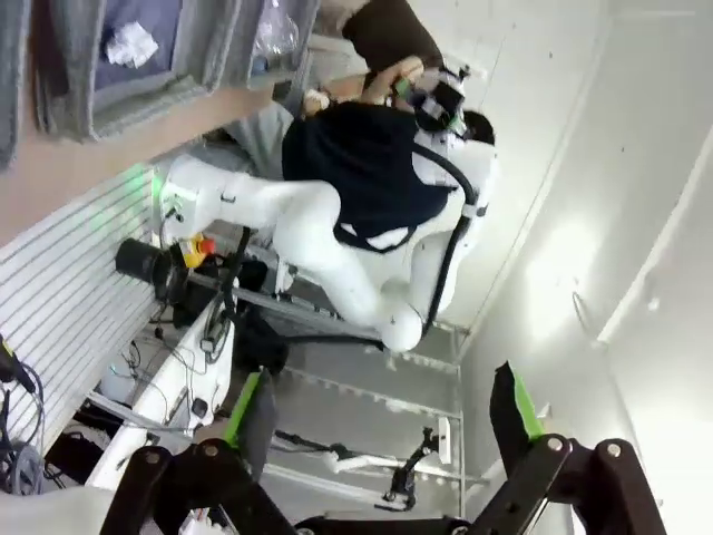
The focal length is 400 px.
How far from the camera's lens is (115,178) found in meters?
0.650

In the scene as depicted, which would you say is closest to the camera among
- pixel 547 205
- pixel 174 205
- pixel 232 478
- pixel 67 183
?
pixel 232 478

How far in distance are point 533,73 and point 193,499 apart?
375.7cm

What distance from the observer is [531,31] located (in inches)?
110.61

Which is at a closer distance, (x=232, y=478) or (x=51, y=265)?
(x=232, y=478)

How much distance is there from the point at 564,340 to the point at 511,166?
1.727m

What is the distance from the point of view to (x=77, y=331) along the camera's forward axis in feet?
2.113

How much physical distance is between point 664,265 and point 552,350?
1.141m

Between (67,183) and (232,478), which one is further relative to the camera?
(67,183)

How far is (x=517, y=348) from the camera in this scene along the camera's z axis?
324.8 centimetres

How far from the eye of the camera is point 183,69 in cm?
48.8

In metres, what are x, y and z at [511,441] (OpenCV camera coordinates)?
(0.046, 0.052, 0.111)

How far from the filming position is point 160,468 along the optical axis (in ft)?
0.289

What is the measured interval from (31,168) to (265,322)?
9.068 ft

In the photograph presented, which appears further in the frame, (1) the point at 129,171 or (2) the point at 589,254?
(2) the point at 589,254

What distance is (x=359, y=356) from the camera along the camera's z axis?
12.735 ft

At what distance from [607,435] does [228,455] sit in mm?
2304

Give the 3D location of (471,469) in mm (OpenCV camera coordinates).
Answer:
(952, 1695, 3125)

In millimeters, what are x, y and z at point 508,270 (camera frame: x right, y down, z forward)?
(1519, -33, 3998)

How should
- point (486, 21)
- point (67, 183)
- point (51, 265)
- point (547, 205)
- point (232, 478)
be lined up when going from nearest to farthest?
point (232, 478), point (67, 183), point (51, 265), point (486, 21), point (547, 205)

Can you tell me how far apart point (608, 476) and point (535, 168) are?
3.864 m

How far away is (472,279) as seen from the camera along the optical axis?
4179 millimetres

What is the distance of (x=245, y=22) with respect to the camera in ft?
1.733
